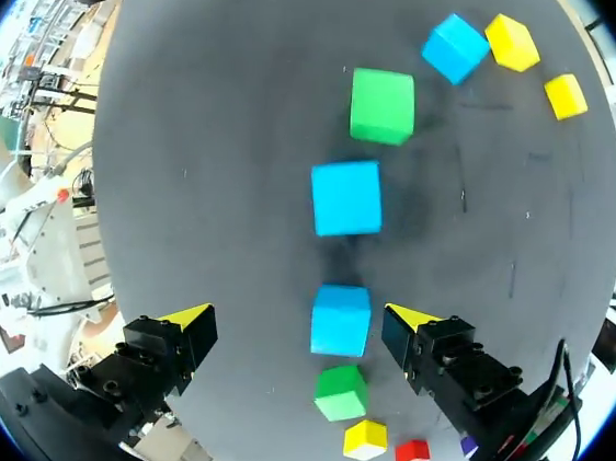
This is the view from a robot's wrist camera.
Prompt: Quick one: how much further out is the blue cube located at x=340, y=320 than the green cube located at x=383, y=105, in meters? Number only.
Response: 0.022

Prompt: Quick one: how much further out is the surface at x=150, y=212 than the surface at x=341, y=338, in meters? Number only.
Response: 0.046

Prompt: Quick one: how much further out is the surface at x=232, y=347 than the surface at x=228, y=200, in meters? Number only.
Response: 0.022

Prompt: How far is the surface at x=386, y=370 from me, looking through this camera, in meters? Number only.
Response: 0.143

